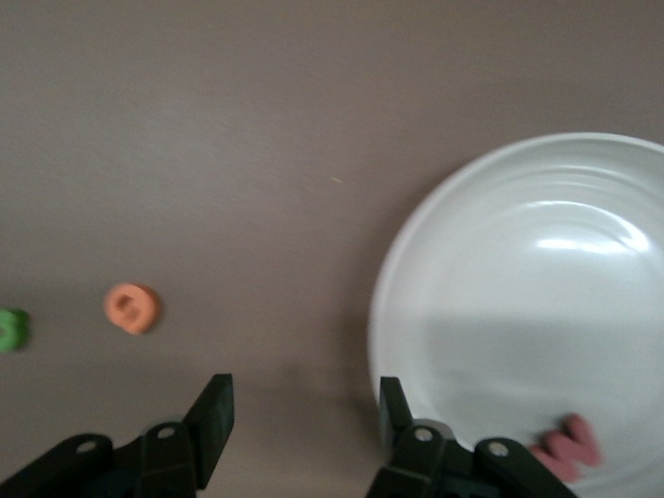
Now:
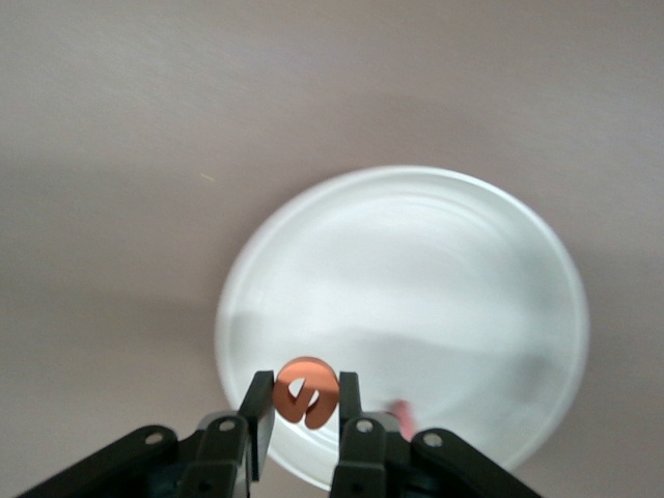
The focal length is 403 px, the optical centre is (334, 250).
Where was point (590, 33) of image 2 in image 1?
out of view
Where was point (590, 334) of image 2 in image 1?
out of view
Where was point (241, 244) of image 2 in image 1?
[375, 246]
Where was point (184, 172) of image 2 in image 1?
[313, 177]
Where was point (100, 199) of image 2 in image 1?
[227, 212]
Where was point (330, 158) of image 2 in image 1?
[462, 149]
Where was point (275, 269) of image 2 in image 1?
[422, 263]
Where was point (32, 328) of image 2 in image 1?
[150, 359]
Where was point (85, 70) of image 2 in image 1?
[218, 89]
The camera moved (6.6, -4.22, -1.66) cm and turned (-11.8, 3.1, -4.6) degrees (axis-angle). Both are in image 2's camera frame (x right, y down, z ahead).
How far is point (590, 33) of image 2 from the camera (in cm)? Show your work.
Match in image 1: out of view, so can't triangulate
Depth: about 20.6 cm
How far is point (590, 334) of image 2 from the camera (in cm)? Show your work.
Match in image 1: out of view, so can't triangulate
Depth: about 24.1 cm
